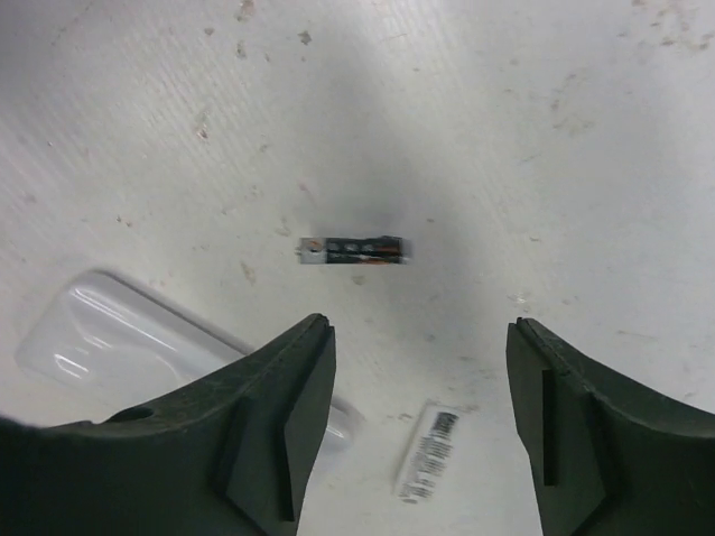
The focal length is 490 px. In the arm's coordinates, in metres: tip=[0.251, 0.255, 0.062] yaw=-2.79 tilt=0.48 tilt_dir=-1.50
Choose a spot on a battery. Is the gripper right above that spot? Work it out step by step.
Battery: pixel (323, 250)
Spot straight below the gripper: (402, 254)
Offset right in the picture ≈ -0.030 m
Offset up in the picture ≈ 0.007 m
Picture right, in the arm's axes = (cos(yaw), sin(yaw)) = (cos(-2.79), sin(-2.79)) = (-0.939, -0.344)
Picture up, in the arm's axes = (-sin(yaw), cos(yaw)) = (0.344, -0.939)
Move = offset right × picture right + offset up × picture up = -0.030 × (-0.939, -0.344) + 0.007 × (0.344, -0.939) = (0.031, 0.004) m
Goal = tip + move = (0.251, 0.255) + (0.031, 0.004) = (0.282, 0.259) m
Distance to move = √(0.031² + 0.004²) = 0.031 m
Lined up (within 0.02 m)? 0.031 ≥ 0.02, so no
